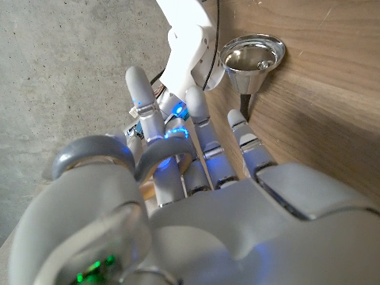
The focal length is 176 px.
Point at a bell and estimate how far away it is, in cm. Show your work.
Location: (250, 54)
Endpoints: (220, 52), (264, 79)
Size in the image = √((264 - 220)² + (79 - 52)²) = 52 px
True size ≈ 7.0 cm
Depth = focal length × true size / size in the image = 176 × 7.0 / 52 = 23.7 cm
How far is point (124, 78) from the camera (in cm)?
84.3
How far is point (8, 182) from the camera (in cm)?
101.7
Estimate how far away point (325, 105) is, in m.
0.171
